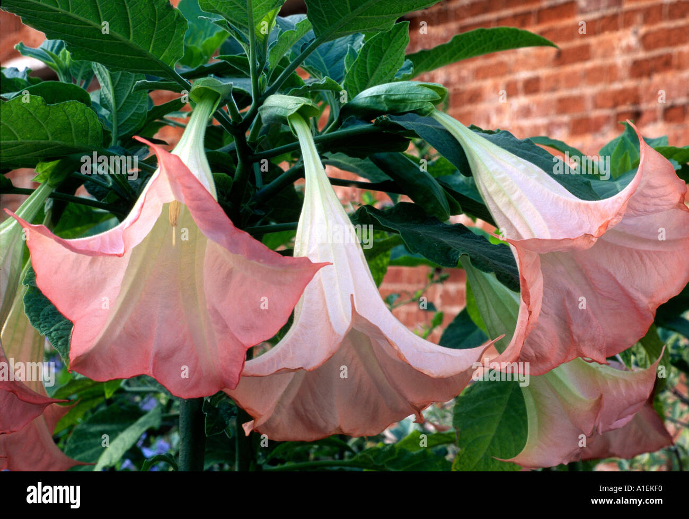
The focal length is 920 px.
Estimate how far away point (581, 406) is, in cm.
72.9
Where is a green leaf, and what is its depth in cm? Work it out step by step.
Pixel: (441, 240)
Edge pixels: (359, 208), (517, 270)
Size in pixels = √((517 - 359)² + (270 - 208)²) = 170 px
Physical size ≈ 13.7 cm
Distance from the camera = focal length × physical size / size in pixels = 920 × 13.7 / 170 = 74.1 cm
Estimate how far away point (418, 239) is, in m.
0.734
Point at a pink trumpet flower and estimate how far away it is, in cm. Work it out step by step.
Pixel: (342, 341)
Edge pixels: (298, 115), (358, 434)
Size in pixels = √((358 - 298)² + (434 - 115)²) = 325 px
Physical size ≈ 22.4 cm
Distance from the camera = focal length × physical size / size in pixels = 920 × 22.4 / 325 = 63.4 cm
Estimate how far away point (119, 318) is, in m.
0.596
